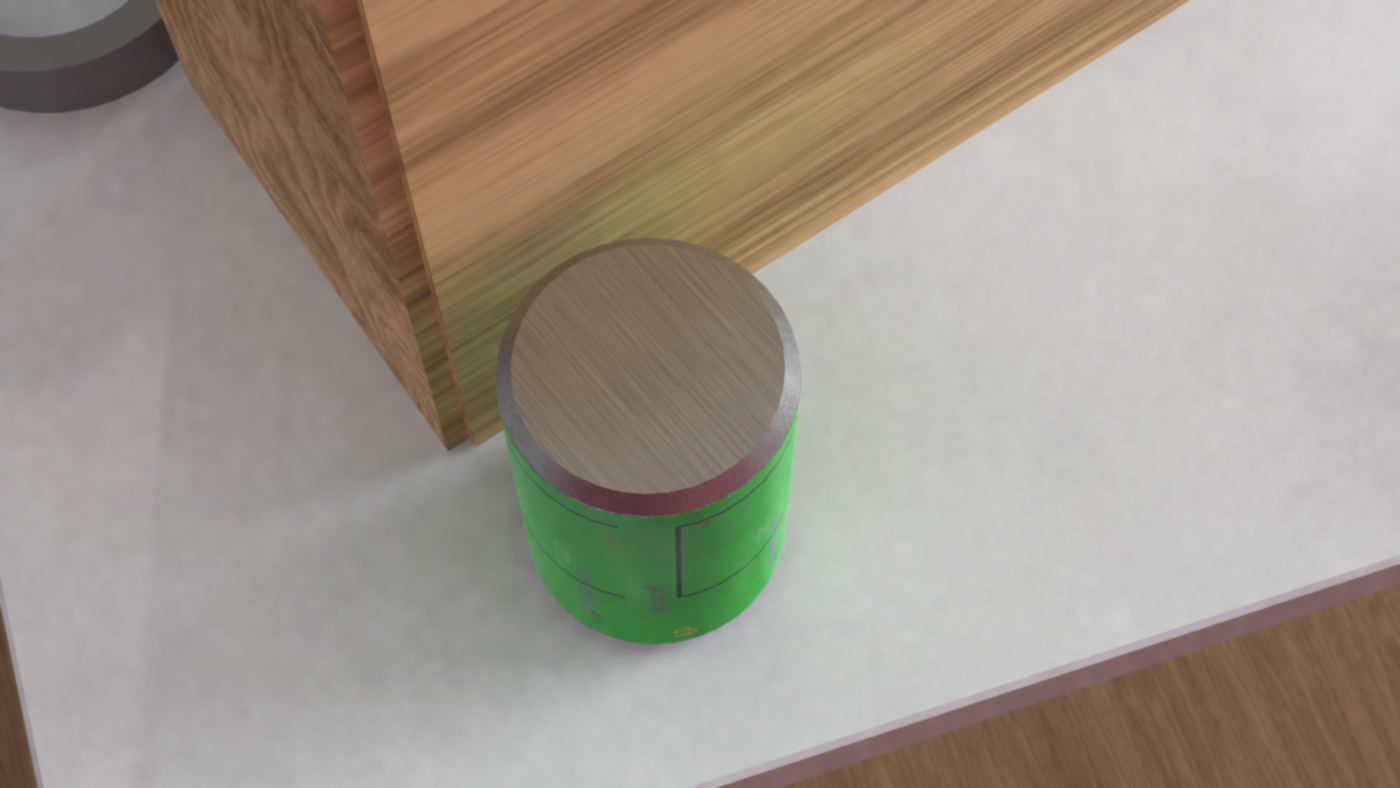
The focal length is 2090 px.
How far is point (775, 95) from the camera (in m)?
0.547
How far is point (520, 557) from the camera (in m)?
0.599
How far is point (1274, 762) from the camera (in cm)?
136.6
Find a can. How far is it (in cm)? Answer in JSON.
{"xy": [651, 435], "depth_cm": 49.5}
